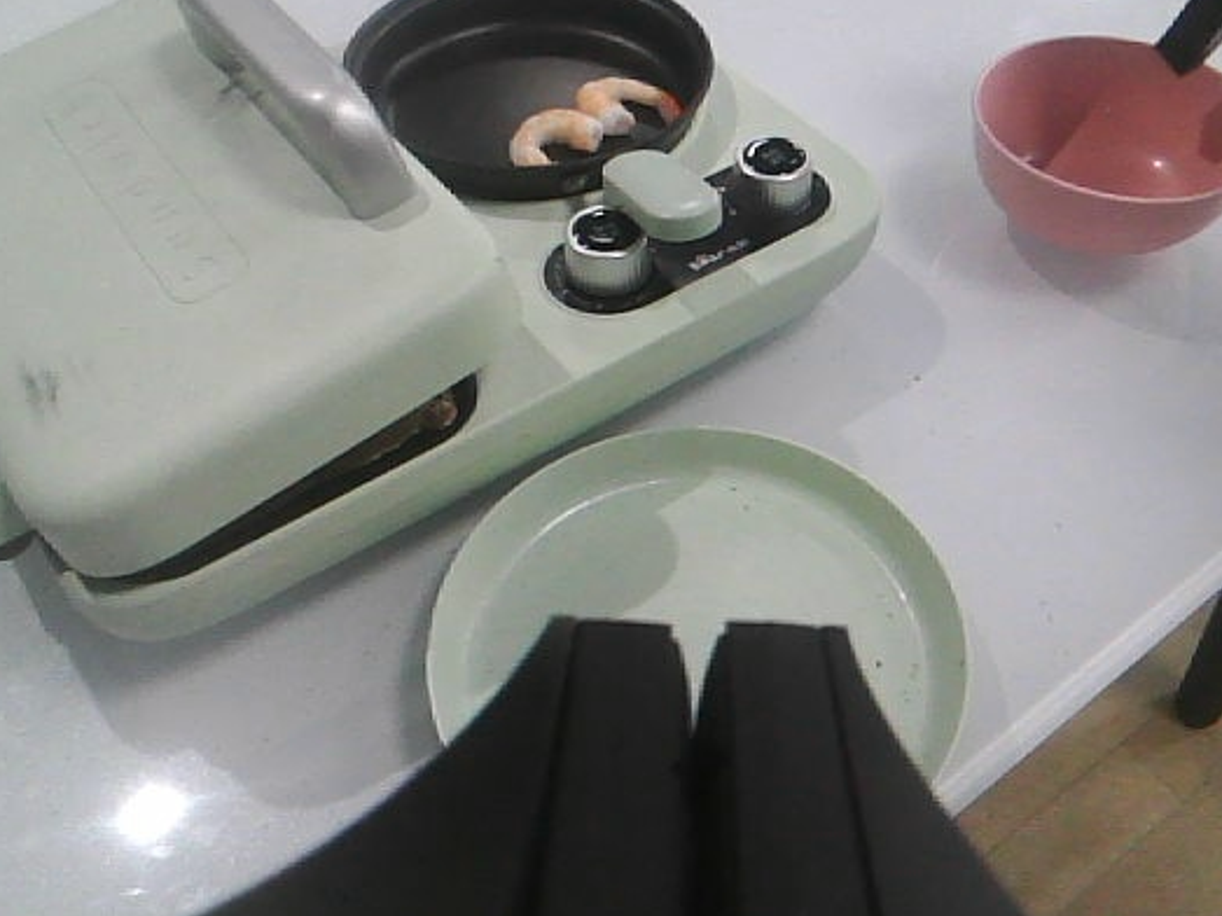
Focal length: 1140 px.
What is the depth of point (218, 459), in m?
0.343
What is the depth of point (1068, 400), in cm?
50.0
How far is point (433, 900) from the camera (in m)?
0.071
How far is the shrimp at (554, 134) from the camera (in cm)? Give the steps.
Real size: about 4.2 cm
Endpoints: (510, 148), (599, 121)
Size in pixels = sqrt((599 - 510)^2 + (148 - 121)^2) = 93 px
Depth = focal length * real size / size in pixels = 1140 * 4.2 / 93 = 51.5 cm
